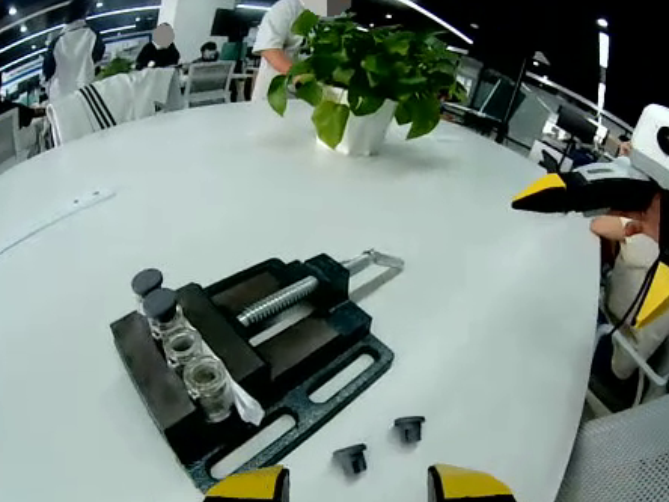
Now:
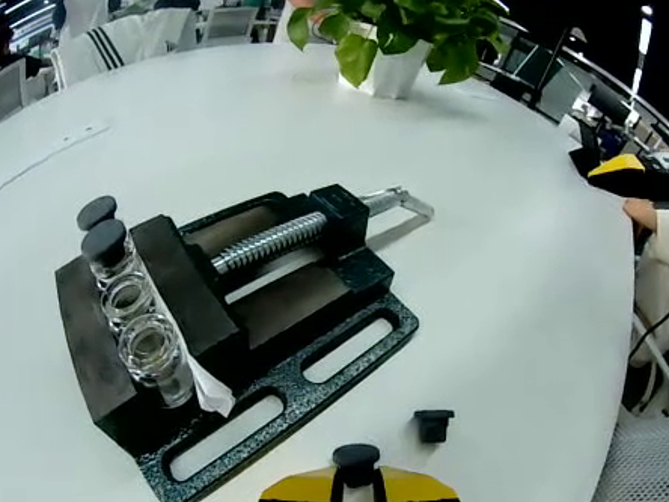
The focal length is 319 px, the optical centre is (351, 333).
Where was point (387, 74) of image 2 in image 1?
[360, 133]
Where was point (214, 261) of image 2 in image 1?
[239, 317]
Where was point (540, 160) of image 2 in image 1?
[501, 200]
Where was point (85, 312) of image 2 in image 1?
[145, 354]
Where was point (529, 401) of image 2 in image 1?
[492, 408]
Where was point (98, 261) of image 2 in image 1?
[155, 318]
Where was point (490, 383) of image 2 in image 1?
[456, 396]
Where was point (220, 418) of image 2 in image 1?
[252, 429]
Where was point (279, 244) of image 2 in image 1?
[284, 303]
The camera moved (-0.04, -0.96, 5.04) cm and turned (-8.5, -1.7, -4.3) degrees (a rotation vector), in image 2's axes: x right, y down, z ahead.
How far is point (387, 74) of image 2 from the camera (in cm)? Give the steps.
Same point in image 1: (360, 133)
Lens distortion: too large to triangulate
Depth ≈ 39.2 cm
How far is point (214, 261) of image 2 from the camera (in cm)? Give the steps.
Same point in image 1: (239, 317)
Lens distortion: too large to triangulate
Depth ≈ 12.1 cm
